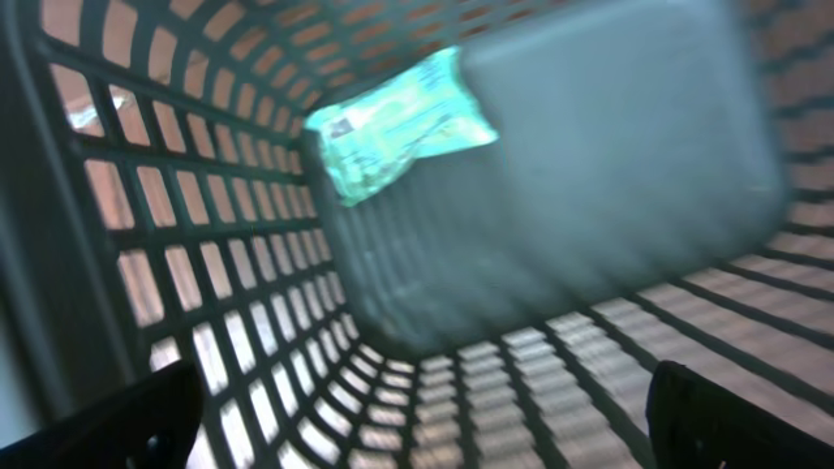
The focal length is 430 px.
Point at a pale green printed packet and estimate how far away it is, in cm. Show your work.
Pixel: (415, 119)
Edges: (323, 160), (469, 94)
Apparent size = √((469 - 323)² + (160 - 94)²) = 160 px
Real size ≈ 12.7 cm
Distance from the camera = focal length · real size / apparent size = 430 · 12.7 / 160 = 34.1 cm
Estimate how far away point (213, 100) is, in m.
0.23
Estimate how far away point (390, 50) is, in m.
0.32
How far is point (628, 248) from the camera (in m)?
0.34
